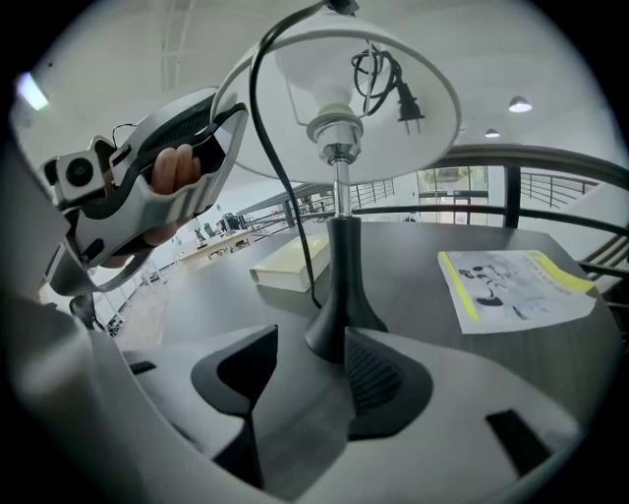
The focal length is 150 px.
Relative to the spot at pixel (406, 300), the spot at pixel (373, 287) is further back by 2.0 inches.
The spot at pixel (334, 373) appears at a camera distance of 5.4 inches.
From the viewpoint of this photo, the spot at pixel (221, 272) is 20.1 inches away.
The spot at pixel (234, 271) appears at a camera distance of 19.3 inches.
